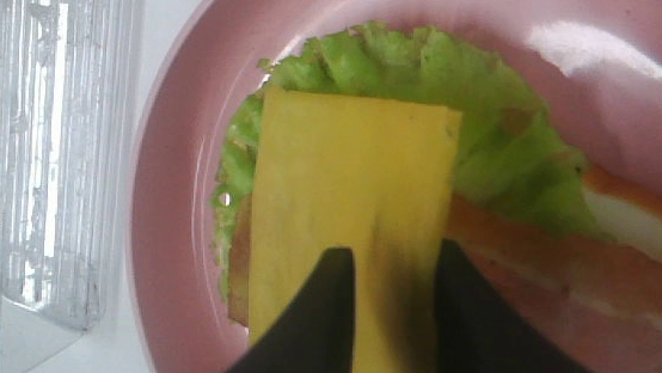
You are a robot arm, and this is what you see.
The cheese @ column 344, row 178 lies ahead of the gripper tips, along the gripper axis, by 0.8 in.
